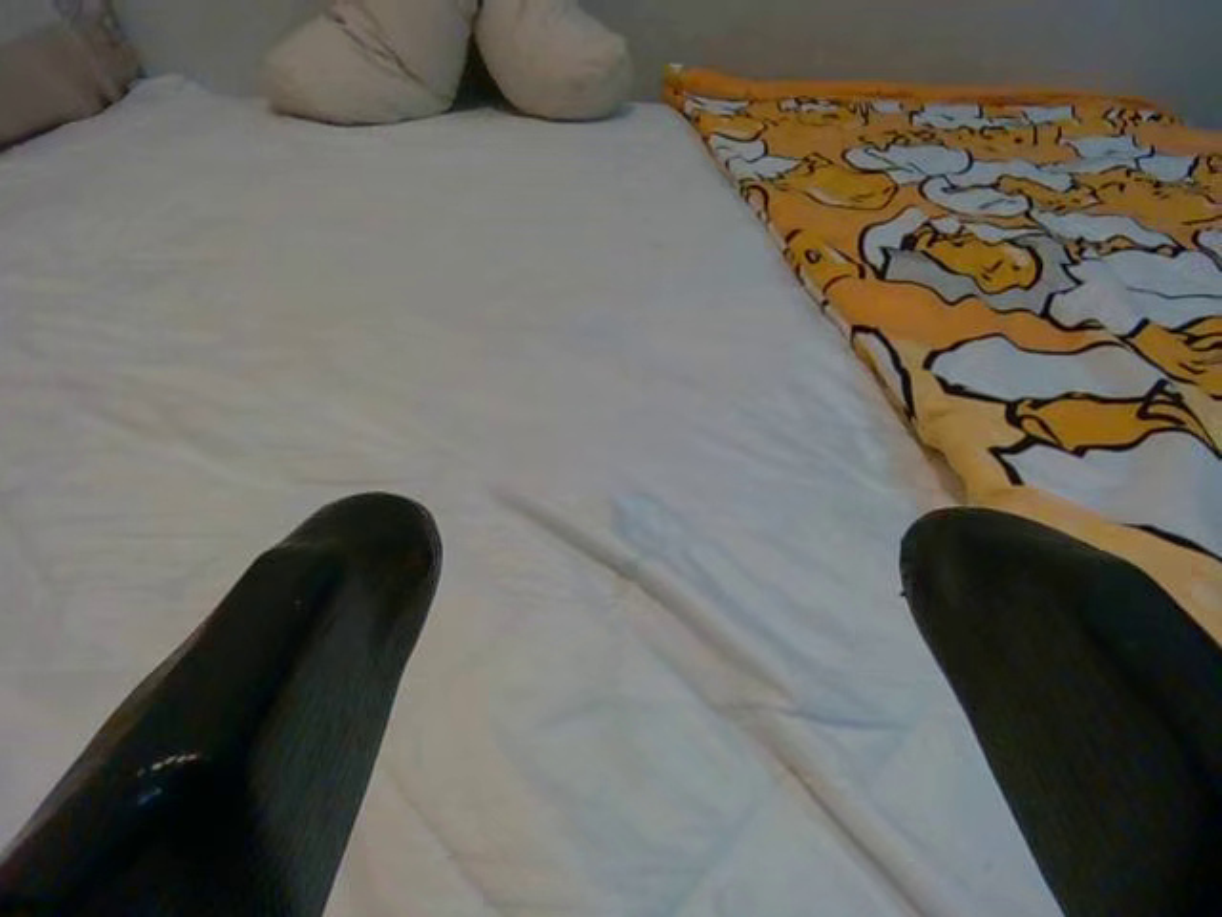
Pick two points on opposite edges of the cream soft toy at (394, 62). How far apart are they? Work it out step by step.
True size ≈ 43.1 cm
Edge pixels: (266, 62), (629, 62)
Size in pixels = 629 - 266 = 363 px
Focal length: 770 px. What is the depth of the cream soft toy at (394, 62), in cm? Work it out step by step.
Distance = focal length · true size / size in pixels = 770 · 43.1 / 363 = 91.4 cm
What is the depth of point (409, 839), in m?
0.24
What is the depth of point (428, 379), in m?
0.47
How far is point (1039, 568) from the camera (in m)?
0.08
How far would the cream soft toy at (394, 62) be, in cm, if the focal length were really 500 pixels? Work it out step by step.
Distance = focal length · true size / size in pixels = 500 · 43.1 / 363 = 59.4 cm
